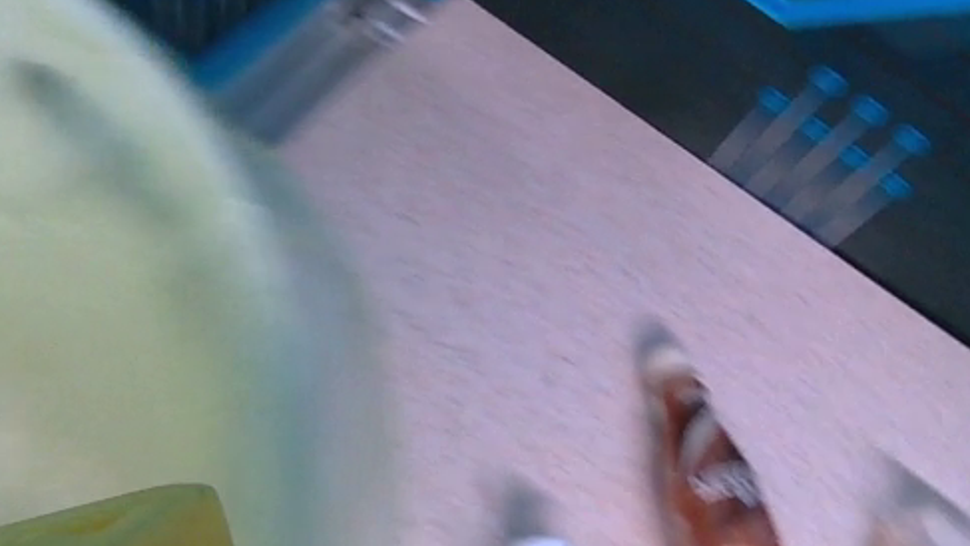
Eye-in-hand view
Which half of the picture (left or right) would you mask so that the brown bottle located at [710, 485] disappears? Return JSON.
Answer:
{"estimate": "right"}
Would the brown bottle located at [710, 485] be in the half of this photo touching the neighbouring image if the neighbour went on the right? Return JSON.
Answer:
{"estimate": "yes"}
